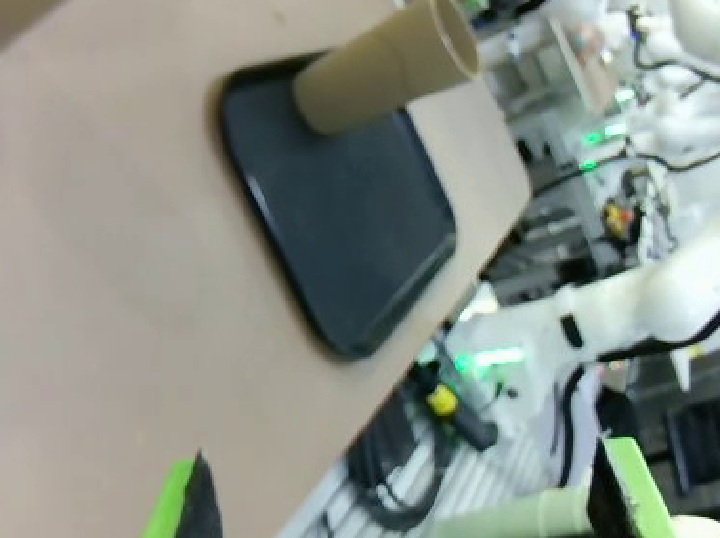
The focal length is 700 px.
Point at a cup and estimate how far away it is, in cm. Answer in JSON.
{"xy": [419, 54], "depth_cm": 55.3}
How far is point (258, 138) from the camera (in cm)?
57.0
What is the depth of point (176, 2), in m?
0.54
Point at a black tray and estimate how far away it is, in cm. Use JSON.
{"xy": [352, 208], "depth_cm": 65.8}
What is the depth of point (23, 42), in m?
0.40
